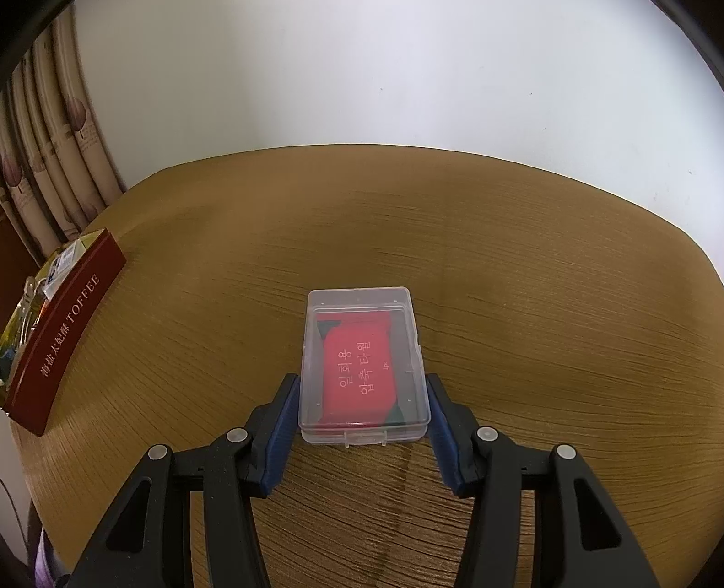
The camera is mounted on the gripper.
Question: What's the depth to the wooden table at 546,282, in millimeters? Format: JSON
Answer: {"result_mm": 222}

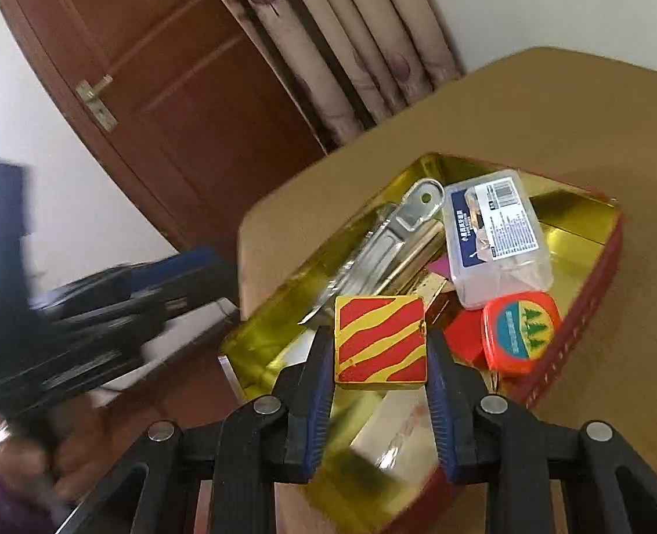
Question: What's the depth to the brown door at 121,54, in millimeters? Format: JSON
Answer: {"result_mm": 650}

